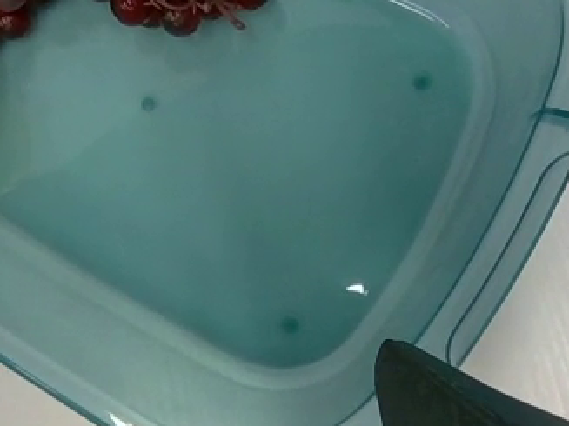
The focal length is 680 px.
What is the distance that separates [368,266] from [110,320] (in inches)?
5.17

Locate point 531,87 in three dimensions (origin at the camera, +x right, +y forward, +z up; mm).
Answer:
(87, 261, 44)

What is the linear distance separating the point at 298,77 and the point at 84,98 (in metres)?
0.115

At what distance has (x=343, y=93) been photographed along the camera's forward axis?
33.6cm

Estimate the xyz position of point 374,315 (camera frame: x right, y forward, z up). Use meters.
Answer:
(0.041, 0.321, -0.048)

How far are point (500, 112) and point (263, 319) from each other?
0.460 ft

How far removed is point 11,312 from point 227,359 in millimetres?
106

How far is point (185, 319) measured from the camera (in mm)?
337

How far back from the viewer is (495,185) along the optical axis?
0.252 metres

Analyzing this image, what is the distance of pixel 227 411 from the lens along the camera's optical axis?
0.827ft

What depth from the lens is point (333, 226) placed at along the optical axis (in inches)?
13.01

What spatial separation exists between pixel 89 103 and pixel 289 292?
0.484ft

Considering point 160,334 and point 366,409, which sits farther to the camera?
point 160,334

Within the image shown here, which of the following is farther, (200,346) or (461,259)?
(200,346)

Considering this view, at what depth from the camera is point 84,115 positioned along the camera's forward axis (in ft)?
1.180

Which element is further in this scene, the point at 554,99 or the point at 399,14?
the point at 399,14

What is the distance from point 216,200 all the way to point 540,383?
0.168 metres

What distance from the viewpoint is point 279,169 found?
33.8 cm

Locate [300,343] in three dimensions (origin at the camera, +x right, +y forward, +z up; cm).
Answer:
(0.7, 32.6, -6.2)

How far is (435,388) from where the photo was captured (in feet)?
0.388

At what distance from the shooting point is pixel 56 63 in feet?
1.202
